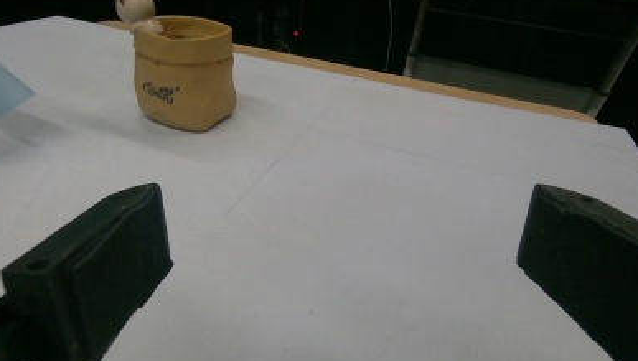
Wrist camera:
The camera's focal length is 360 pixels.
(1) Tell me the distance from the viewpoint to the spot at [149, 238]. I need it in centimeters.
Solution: That's 7.8 centimeters.
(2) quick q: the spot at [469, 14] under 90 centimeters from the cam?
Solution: No
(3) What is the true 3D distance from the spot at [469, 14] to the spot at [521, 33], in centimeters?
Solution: Roughly 22.0 centimeters in a straight line.
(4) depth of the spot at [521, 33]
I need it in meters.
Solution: The camera is 1.437 meters from the spot at [521, 33].
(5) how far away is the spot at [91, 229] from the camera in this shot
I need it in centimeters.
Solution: 6.4 centimeters from the camera.
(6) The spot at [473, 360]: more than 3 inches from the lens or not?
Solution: Yes
